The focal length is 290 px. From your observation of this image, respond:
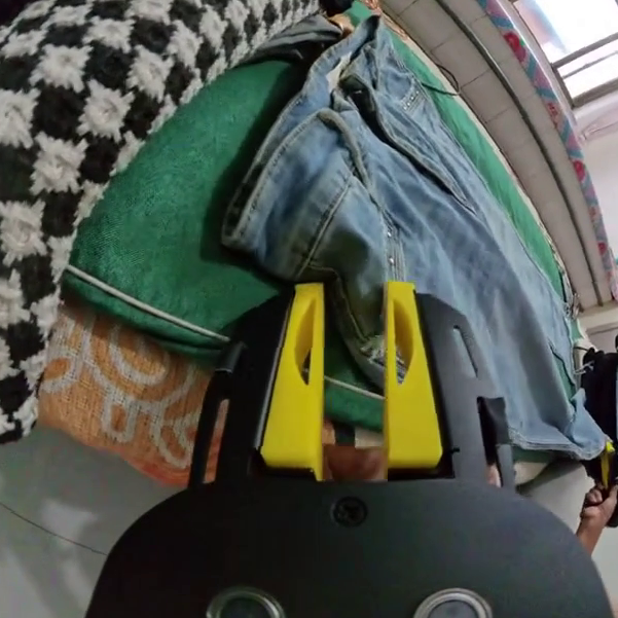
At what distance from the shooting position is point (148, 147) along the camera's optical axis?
0.158 meters

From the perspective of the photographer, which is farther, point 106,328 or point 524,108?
point 524,108

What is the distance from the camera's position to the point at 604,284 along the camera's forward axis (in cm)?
164.6

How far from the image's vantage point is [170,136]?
0.558 ft

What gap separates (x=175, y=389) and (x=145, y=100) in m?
0.151

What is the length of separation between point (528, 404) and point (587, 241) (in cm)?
197.0

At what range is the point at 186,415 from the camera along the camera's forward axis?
169 mm

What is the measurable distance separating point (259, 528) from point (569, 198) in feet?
6.788

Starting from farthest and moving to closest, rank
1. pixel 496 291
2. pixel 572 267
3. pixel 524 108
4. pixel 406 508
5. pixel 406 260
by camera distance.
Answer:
pixel 572 267
pixel 524 108
pixel 496 291
pixel 406 260
pixel 406 508

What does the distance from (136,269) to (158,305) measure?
24 mm

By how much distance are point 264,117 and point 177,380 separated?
8.57 inches

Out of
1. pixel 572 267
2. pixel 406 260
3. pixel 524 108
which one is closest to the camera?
pixel 406 260

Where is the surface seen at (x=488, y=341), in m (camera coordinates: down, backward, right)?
(0.048, -0.341, 0.240)

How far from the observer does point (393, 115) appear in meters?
0.337

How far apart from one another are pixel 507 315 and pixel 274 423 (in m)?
0.433

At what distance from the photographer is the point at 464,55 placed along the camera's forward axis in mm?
855

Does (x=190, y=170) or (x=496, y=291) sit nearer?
(x=190, y=170)

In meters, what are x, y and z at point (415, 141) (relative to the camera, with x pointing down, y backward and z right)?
(-0.231, -0.338, 0.141)

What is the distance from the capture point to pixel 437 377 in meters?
0.077

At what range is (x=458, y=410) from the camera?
68mm

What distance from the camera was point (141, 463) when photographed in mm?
165

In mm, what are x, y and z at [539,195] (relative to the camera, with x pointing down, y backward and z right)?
(-678, -1295, 1366)

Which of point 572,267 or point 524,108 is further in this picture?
point 572,267
